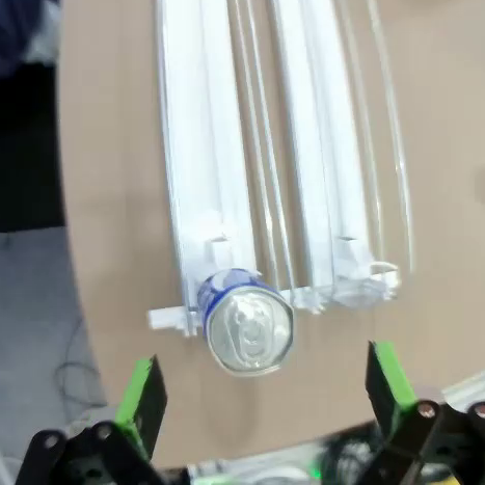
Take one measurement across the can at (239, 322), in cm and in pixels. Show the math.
Physical size ≈ 5.1 cm
Edge pixels: (204, 330), (293, 311)
Size in pixels = √((293 − 204)² + (330 − 311)²) = 91 px
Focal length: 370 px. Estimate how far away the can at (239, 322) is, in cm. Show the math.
Depth = focal length × physical size / size in pixels = 370 × 5.1 / 91 = 20.7 cm
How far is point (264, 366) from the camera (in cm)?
20.7
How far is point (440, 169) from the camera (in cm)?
38.5
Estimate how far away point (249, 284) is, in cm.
20.6
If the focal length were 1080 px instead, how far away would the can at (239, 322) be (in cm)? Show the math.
Depth = focal length × physical size / size in pixels = 1080 × 5.1 / 91 = 60.5 cm
